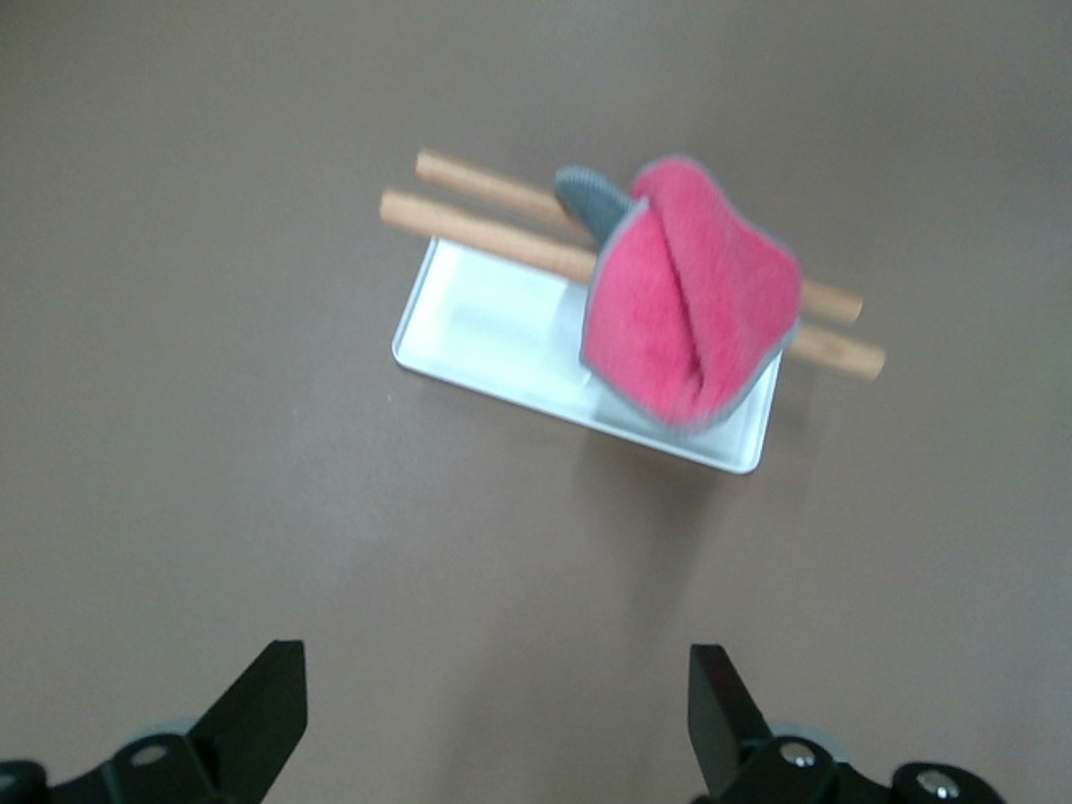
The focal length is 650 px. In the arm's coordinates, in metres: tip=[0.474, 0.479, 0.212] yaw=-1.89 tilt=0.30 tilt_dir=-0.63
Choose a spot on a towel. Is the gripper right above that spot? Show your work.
Towel: at (694, 297)
Where the gripper would land: (491, 589)
Error right in the image ≈ 0.066 m
Error up in the image ≈ 0.106 m
Image right, in the arm's axes = (cos(yaw), sin(yaw)) = (cos(-1.89), sin(-1.89)) = (-0.314, -0.949)
Image up, in the arm's axes = (-sin(yaw), cos(yaw)) = (0.949, -0.314)
Move = error right * image right + error up * image up = 0.066 * (-0.314, -0.949) + 0.106 * (0.949, -0.314) = (0.080, -0.096) m
New position = tip + move = (0.474, 0.479) + (0.080, -0.096) = (0.554, 0.383) m
Distance to move = sqrt(0.080^2 + (-0.096)^2) = 0.125 m
Lined up (within 0.02 m)? 0.125 >= 0.02, so no
